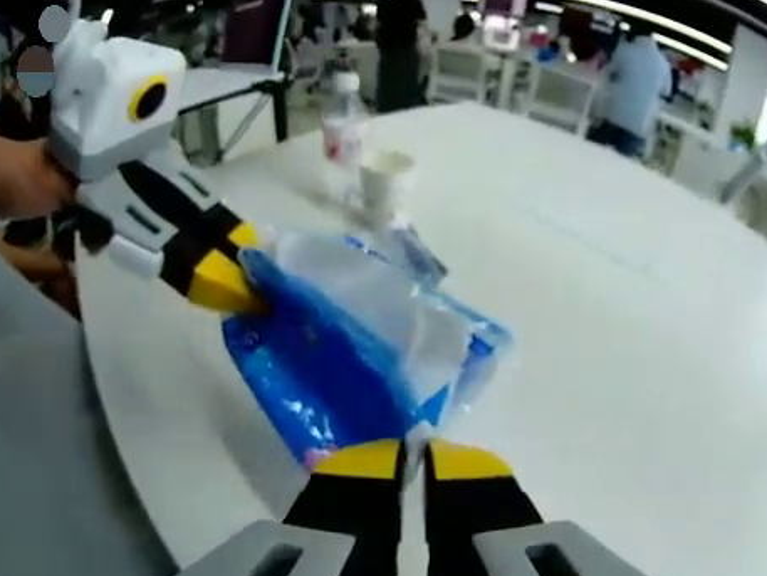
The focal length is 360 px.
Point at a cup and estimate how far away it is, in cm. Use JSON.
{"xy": [385, 202], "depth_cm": 41.1}
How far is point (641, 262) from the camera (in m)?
0.435
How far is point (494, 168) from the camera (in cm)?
62.8
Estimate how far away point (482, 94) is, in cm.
266.9
